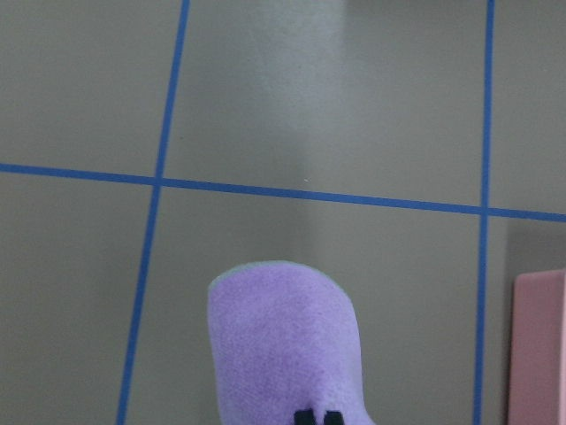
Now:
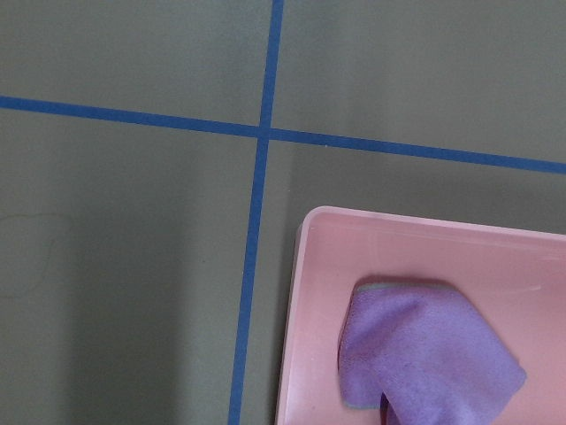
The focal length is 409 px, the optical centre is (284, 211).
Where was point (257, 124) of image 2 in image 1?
[478, 205]
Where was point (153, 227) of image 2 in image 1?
[411, 281]
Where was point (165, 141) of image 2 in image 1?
[416, 219]
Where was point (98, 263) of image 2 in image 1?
[374, 309]
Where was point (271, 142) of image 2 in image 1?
[489, 218]
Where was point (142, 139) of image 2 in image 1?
[400, 218]
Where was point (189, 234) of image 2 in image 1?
[437, 286]
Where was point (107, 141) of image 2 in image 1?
[376, 220]
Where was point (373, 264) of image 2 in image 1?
out of view
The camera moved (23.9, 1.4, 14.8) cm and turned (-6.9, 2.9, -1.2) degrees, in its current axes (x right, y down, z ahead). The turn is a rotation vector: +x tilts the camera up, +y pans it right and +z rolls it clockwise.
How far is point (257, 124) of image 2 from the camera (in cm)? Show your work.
Same point in image 1: (478, 205)
Lens distortion: small
Corrected for the turn = (478, 205) rotated by (6.9, -2.9, 1.2) degrees = (455, 160)
Disparity in x = 455 - 257 = 198 px
Pixels from centre = 455 - 284 = 171 px
Depth = (focal length * move right - pixels from centre * move ahead) / disparity = (409 * 23.9 - 171 * 14.8) / 198 = (9775.1 - 2530.8) / 198 = 7244.3 / 198 = 36.6 cm
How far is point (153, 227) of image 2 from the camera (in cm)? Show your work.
Same point in image 1: (411, 281)
Lens distortion: small
Corrected for the turn = (411, 281) rotated by (6.9, -2.9, 1.2) degrees = (386, 233)
Disparity in x = 386 - 153 = 233 px
Pixels from centre = 386 - 284 = 102 px
Depth = (focal length * move right - pixels from centre * move ahead) / disparity = (409 * 23.9 - 102 * 14.8) / 233 = (9775.1 - 1509.6) / 233 = 8265.5 / 233 = 35.5 cm
